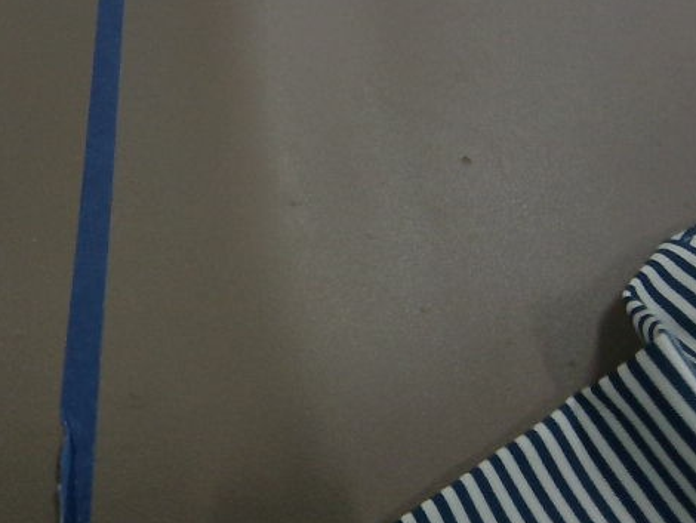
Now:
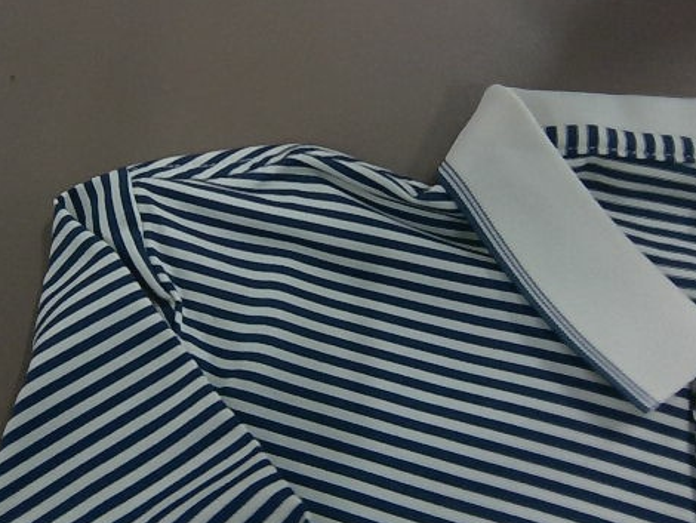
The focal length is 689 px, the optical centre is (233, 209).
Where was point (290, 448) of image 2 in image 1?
out of view
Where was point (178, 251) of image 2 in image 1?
out of view
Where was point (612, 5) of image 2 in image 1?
out of view
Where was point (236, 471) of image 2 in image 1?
out of view
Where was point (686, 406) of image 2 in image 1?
out of view
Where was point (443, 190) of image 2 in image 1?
out of view
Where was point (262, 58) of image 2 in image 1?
out of view
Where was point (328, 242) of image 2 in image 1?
out of view
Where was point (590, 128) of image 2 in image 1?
out of view
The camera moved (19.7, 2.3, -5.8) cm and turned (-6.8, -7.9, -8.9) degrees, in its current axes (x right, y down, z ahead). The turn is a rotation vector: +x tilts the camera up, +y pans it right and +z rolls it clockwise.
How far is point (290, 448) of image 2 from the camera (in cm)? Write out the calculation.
In image 1: out of view, so can't triangulate
Depth ≈ 20.9 cm
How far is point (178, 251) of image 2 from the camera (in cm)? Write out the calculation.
In image 1: out of view, so can't triangulate
Depth ≈ 23.2 cm
